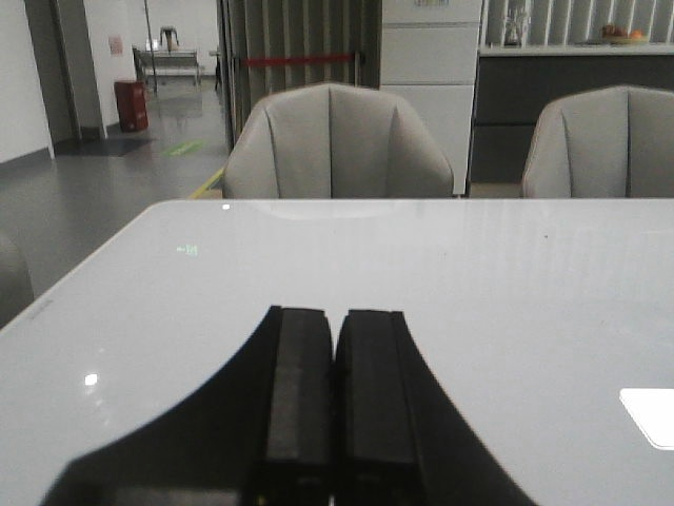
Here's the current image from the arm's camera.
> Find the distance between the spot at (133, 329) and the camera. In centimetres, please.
about 51.5 cm
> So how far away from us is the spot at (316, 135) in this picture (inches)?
about 45.9 in
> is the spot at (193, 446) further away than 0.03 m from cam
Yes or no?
yes
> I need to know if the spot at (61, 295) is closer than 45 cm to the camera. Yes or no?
no
